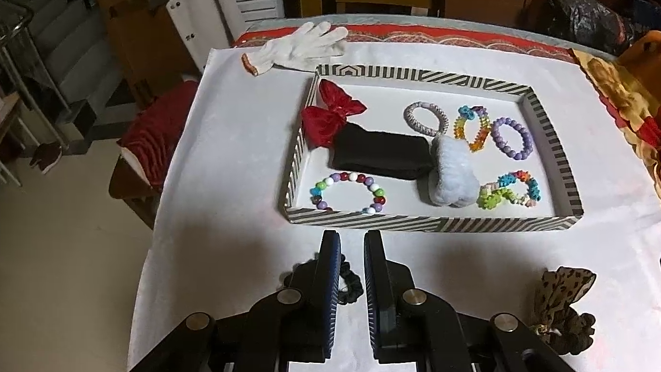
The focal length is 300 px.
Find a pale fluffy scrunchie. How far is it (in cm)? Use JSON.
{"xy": [453, 184], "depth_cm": 28.2}
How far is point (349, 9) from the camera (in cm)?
97.6
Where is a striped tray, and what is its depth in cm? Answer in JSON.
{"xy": [560, 206], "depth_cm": 30.1}
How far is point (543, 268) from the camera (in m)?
0.264
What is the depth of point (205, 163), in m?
0.341
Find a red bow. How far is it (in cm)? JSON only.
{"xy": [322, 123], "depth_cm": 33.7}
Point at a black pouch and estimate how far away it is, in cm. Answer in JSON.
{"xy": [383, 154], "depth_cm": 31.4}
